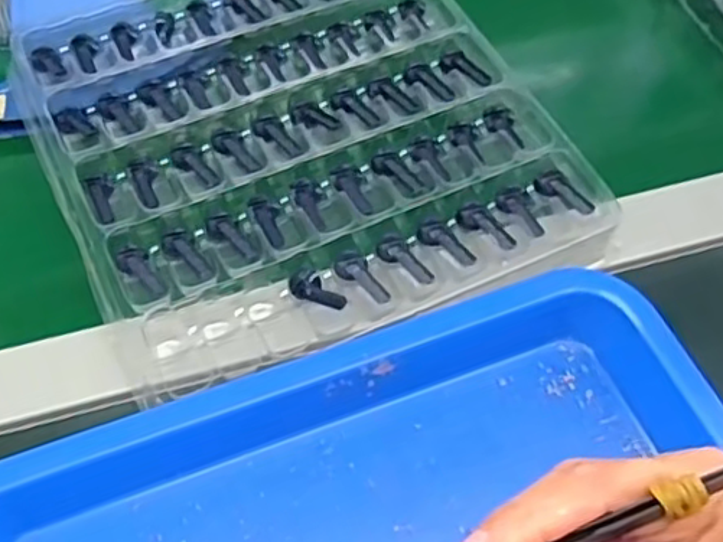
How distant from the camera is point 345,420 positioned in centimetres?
37.2

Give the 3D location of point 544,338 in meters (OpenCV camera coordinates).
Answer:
(0.087, 0.032, 0.407)

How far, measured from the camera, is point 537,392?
0.396 m

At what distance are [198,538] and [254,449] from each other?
1.76 inches

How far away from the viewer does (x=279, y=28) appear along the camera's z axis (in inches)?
18.53

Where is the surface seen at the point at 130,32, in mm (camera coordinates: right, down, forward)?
(-135, -139, 456)

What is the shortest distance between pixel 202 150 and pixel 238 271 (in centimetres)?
7.8

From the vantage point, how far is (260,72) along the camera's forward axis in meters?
0.451

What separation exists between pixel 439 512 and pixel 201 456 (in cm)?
10.7

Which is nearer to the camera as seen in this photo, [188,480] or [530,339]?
[188,480]

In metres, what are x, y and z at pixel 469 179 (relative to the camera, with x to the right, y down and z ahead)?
(0.054, -0.048, 0.429)

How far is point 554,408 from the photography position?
39.3 centimetres

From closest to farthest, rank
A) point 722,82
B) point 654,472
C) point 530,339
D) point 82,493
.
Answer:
point 654,472
point 82,493
point 530,339
point 722,82

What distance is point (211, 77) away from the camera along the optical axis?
1.466ft

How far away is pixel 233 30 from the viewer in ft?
1.531

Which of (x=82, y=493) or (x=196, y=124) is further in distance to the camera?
(x=196, y=124)

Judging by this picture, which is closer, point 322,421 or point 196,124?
point 322,421

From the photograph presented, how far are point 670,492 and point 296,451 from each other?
0.587 feet

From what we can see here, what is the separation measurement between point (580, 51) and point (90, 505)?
0.559 meters

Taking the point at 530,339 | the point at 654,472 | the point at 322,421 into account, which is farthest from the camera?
the point at 530,339

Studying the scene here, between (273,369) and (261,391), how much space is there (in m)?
0.011

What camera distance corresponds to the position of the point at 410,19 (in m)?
0.482

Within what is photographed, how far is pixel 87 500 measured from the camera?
0.333m
